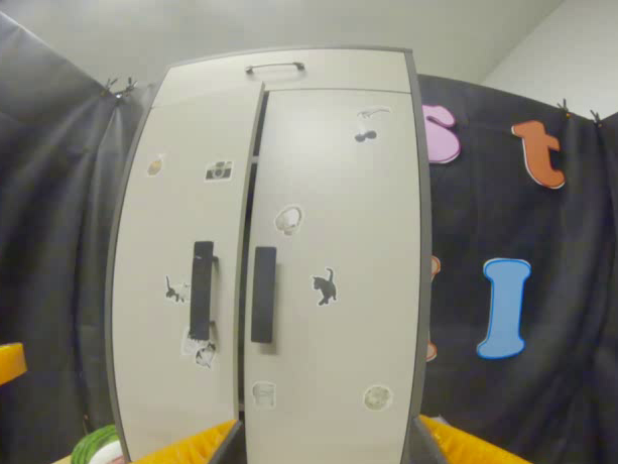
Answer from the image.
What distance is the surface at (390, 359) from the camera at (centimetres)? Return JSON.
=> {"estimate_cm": 42.3}
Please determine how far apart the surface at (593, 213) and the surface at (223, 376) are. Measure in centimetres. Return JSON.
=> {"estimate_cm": 114.8}
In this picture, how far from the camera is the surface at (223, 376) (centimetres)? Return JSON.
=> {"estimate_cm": 43.6}
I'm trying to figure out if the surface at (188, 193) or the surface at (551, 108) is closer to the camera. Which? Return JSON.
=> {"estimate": "surface at (188, 193)"}
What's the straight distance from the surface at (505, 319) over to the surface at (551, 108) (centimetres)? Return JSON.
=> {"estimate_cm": 89.8}
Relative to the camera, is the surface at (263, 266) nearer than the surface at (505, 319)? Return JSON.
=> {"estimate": true}
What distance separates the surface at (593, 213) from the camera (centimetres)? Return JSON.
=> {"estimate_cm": 74.5}
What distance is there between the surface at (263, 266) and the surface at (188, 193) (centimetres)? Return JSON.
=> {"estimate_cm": 19.4}
